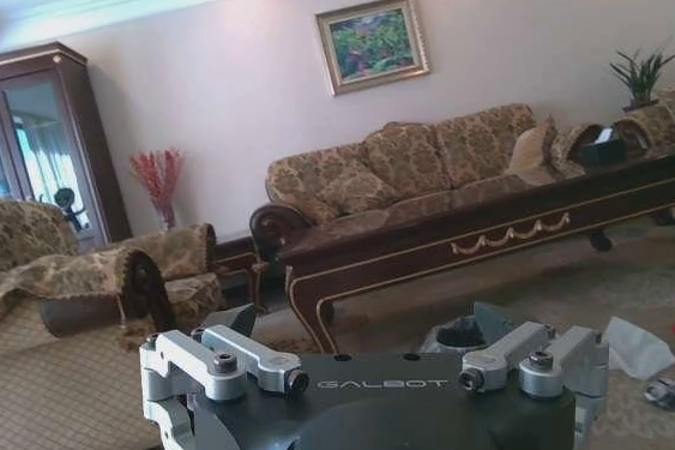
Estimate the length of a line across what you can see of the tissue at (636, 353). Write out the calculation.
Physical span ≈ 13.1 cm
Edges: (627, 374), (647, 331)
Span in pixels = √((647 - 627)² + (374 - 331)²) = 47 px
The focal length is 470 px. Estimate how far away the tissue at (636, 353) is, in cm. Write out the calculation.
Depth = focal length × physical span / span in pixels = 470 × 13.1 / 47 = 131.0 cm
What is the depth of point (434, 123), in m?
3.810
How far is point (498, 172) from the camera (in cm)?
341.1
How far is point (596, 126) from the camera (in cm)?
289.8
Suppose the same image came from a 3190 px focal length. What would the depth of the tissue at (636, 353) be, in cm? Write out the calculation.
Depth = focal length × physical span / span in pixels = 3190 × 13.1 / 47 = 889.1 cm
